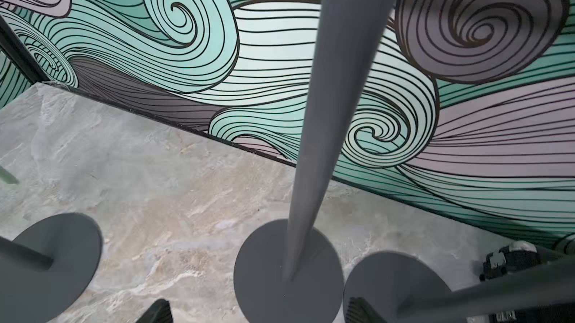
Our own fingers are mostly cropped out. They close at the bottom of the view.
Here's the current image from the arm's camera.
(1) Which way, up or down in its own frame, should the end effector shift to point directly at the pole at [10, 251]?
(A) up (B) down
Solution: B
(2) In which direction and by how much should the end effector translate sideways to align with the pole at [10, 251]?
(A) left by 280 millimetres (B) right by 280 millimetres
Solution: A
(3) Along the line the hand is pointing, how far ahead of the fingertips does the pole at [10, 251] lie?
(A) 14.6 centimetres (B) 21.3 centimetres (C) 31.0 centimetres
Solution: A
